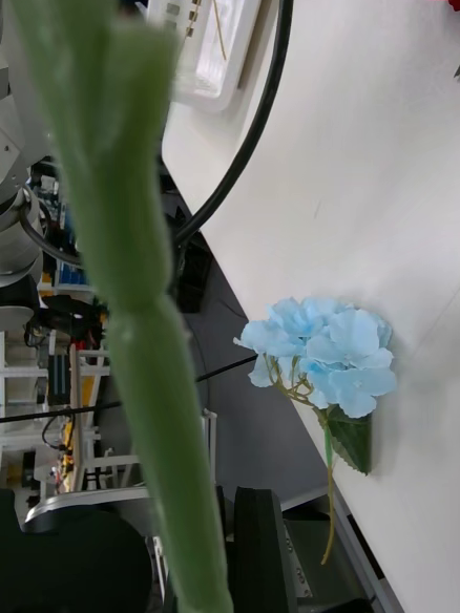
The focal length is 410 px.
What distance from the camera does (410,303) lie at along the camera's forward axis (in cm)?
30.9

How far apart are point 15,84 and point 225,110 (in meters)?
0.478

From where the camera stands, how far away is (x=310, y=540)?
22.47 inches

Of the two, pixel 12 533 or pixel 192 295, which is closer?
pixel 12 533

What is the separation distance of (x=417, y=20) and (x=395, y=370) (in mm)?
270

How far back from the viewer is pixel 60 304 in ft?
14.987

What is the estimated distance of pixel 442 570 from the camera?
0.907 ft

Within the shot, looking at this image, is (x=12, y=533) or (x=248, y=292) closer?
(x=12, y=533)

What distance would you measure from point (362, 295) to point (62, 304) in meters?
4.671

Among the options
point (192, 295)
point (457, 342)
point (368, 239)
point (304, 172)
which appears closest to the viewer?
point (457, 342)

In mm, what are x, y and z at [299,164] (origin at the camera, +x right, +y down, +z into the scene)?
(77, -157, 451)

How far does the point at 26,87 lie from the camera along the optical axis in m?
0.227

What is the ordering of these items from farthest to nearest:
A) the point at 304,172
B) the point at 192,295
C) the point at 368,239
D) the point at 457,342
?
the point at 192,295, the point at 304,172, the point at 368,239, the point at 457,342

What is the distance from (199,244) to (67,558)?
2.459 metres

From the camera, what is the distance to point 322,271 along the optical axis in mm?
406

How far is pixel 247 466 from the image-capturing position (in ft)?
6.881

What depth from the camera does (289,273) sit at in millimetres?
461

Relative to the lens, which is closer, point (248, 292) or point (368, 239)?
point (368, 239)

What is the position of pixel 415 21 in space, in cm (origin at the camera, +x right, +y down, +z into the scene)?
(14.4, -22.1, 31.4)

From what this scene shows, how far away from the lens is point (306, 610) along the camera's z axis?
484mm

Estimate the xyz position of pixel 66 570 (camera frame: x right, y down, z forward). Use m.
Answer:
(-0.132, 0.214, 0.333)

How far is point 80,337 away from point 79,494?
439.6cm

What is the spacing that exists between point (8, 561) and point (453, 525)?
0.321 meters
